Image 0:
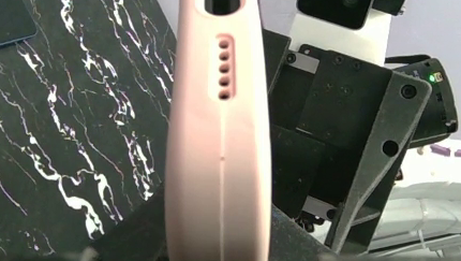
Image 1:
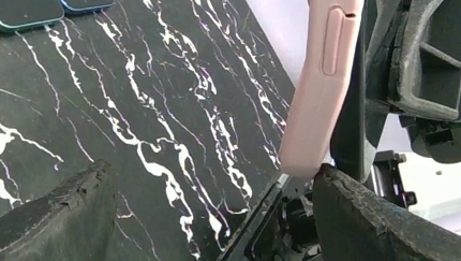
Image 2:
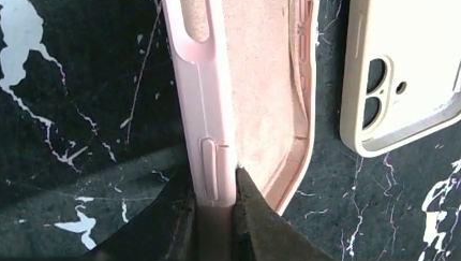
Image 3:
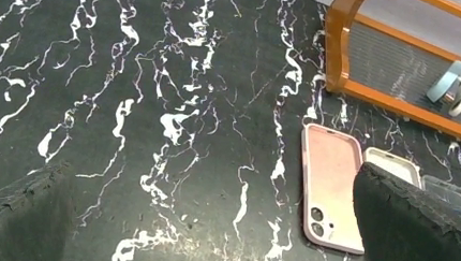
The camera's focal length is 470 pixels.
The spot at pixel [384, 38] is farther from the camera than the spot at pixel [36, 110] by 29.9 centimetres.
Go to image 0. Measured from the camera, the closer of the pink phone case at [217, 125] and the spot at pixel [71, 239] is the pink phone case at [217, 125].
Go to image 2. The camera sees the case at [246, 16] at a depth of 14.3 centimetres.
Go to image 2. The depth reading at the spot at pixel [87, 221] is 16.2 centimetres.
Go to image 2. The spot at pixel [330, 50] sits 17.6 centimetres from the camera.
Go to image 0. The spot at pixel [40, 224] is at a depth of 38.5 centimetres.
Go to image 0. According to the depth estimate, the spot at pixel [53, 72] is 45.8 centimetres from the camera.
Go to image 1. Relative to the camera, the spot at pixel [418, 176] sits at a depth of 46.9 centimetres.
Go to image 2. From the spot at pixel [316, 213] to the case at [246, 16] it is 11.3 centimetres.
